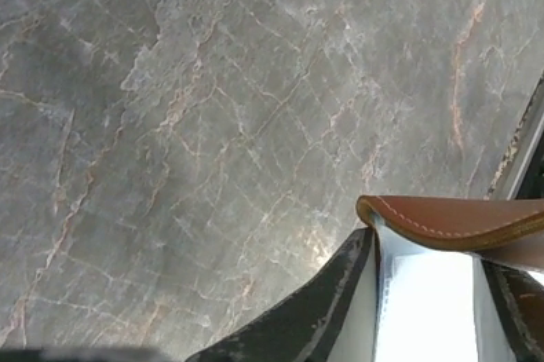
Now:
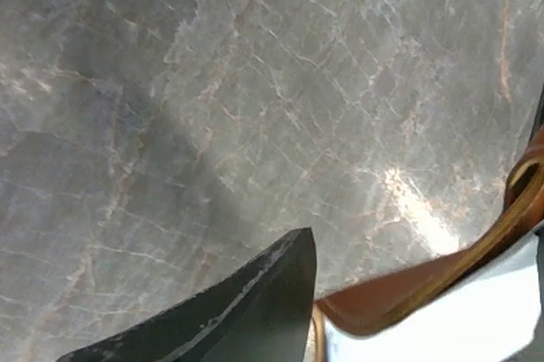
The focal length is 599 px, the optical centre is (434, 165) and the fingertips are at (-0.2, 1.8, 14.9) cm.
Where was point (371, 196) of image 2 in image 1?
[332, 242]
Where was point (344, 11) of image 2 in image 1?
[308, 48]
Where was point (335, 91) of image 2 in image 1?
[297, 130]
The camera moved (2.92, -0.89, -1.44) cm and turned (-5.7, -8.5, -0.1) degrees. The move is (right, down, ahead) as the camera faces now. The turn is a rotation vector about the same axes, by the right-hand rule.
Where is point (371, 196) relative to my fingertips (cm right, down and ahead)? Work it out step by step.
Match in image 1: (332, 242)
Lens distortion: small
Corrected for the turn = (332, 242) rotated by (5.7, 8.5, 0.1) degrees = (422, 181)
Disparity in x = 422 - 371 = 51 px
Pixels from centre = 422 - 434 = -12 px
Depth = (focal length * move right - pixels from centre * move ahead) / disparity = (599 * 2.92 - (-12) * (-1.44)) / 51 = (1749.08 - 17.28) / 51 = 1731.8 / 51 = 34.0 cm
Right of the camera = (x - centre x) * depth / focal length = (371 - 434) * 34.0 / 599 = -3.6 cm
Down from the camera = (y - centre y) * depth / focal length = (196 - 165) * 34.0 / 599 = 1.8 cm
From the fingertips = (right, down, depth) - fingertips = (-3.6, 1.8, 34.0) - (-0.2, 1.8, 14.9) = (-3.4, 0.0, 19.1) cm
If I closed now, would that point be between the fingertips? no
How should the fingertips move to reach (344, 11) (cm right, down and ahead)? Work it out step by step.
Match in image 1: (308, 48)
Lens distortion: small
Corrected for the turn = (308, 48) rotated by (5.7, 8.5, 0.1) degrees = (397, -13)
Disparity in x = 397 - 344 = 53 px
Pixels from centre = 397 - 434 = -37 px
Depth = (focal length * move right - pixels from centre * move ahead) / disparity = (599 * 2.92 - (-37) * (-1.44)) / 53 = (1749.08 - 53.28) / 53 = 1695.8 / 53 = 32.0 cm
Right of the camera = (x - centre x) * depth / focal length = (344 - 434) * 32.0 / 599 = -4.8 cm
Down from the camera = (y - centre y) * depth / focal length = (11 - 165) * 32.0 / 599 = -8.2 cm
From the fingertips = (right, down, depth) - fingertips = (-4.8, -8.2, 32.0) - (-0.2, 1.8, 14.9) = (-4.6, -10.0, 17.1) cm
If I closed now, would that point be between the fingertips? no
